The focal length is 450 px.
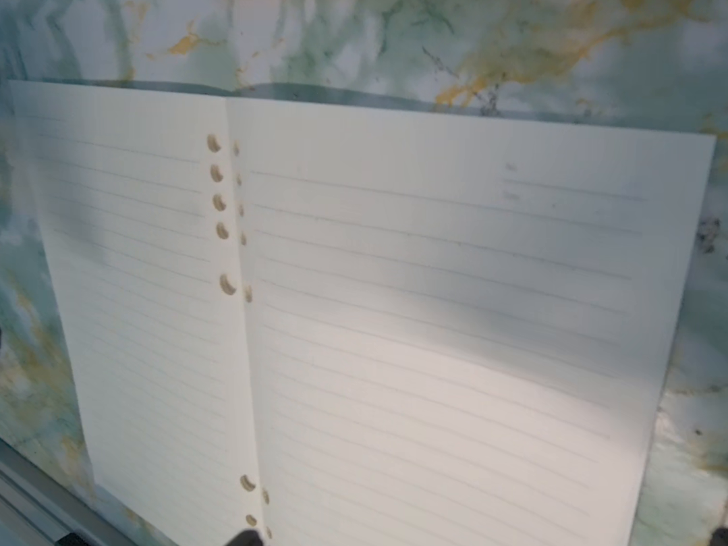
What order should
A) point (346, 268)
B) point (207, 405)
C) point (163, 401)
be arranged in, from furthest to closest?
point (163, 401), point (207, 405), point (346, 268)

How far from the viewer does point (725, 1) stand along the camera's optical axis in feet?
0.27

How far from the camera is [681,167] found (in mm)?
90

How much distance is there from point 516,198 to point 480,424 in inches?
2.52

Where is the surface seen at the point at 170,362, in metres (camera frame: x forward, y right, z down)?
(0.225, -0.083, 0.038)

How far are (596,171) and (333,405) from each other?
115 millimetres

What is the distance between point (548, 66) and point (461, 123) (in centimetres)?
2.5

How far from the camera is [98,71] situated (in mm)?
215

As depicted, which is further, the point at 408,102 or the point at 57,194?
the point at 57,194

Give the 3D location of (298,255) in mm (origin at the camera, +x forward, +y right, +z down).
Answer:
(163, -20, -5)

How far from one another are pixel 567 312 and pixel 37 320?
296 mm

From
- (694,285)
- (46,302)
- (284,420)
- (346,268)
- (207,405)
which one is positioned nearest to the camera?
(694,285)

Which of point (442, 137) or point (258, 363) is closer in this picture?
point (442, 137)

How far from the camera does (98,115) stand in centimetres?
21.9

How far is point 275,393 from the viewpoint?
0.607 ft

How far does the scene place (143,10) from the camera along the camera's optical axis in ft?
0.63

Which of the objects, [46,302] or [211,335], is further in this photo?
[46,302]

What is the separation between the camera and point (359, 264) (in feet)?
0.49

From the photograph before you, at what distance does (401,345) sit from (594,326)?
6.0 cm

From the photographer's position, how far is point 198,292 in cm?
20.1

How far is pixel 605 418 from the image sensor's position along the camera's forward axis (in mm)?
109

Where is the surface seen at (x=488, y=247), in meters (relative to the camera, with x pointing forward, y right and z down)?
(0.121, 0.035, -0.007)

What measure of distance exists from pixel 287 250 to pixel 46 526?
1.103ft
